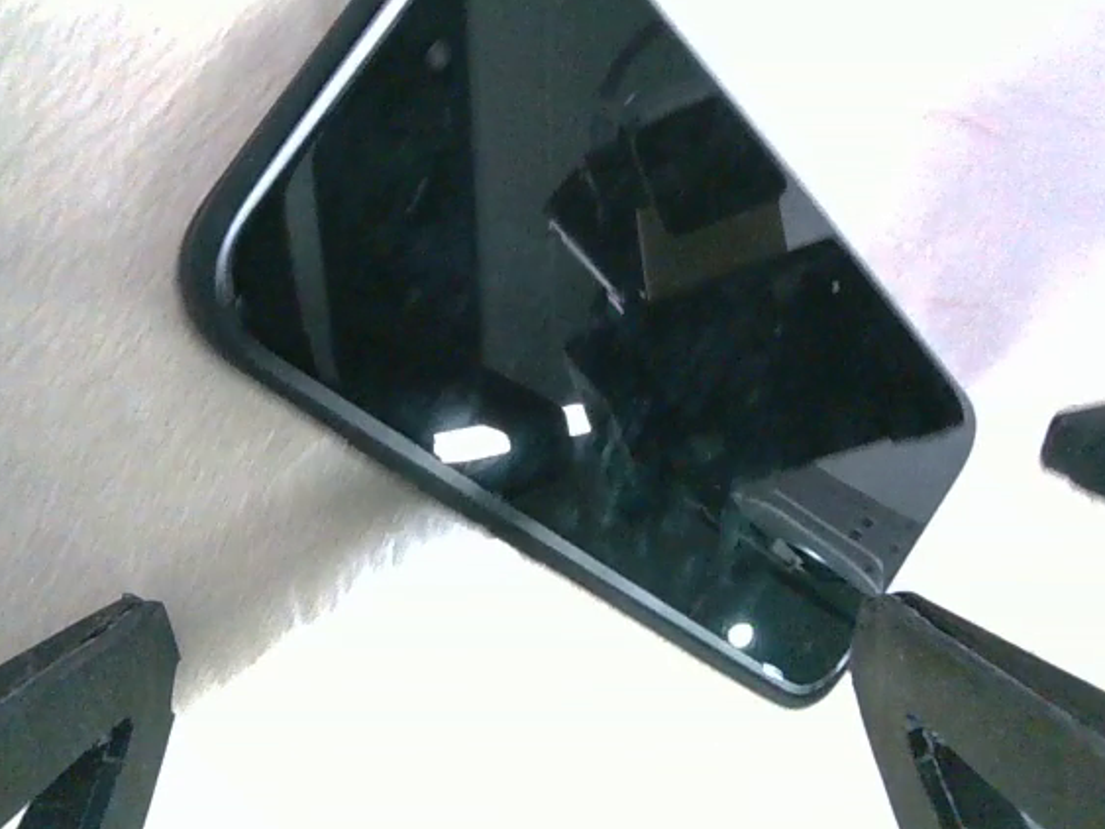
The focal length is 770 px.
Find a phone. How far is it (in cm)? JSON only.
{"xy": [505, 242], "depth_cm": 10.6}
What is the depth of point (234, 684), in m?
0.104
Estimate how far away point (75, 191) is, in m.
0.089
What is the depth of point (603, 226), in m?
0.113
